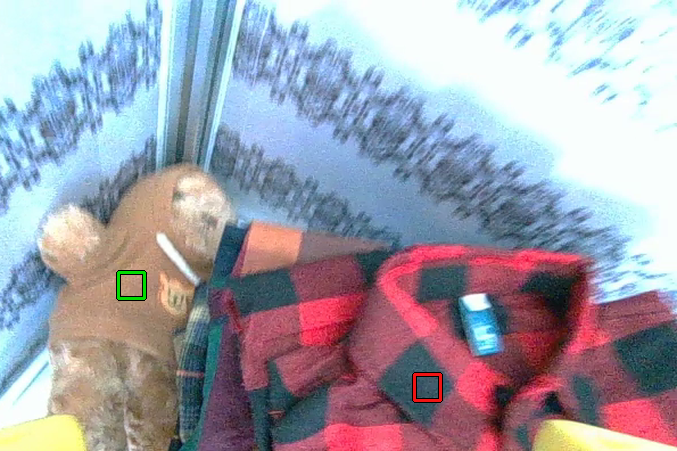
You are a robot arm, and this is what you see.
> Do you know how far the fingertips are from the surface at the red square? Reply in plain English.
Distance from the fingertips to the surface at the red square: 144 mm.
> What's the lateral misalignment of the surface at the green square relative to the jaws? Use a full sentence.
With respect to the gripper tips, the lateral displacement of the surface at the green square is 135 mm to the left.
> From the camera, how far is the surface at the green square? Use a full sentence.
Seen from the camera, the surface at the green square lies at a depth of 340 mm.
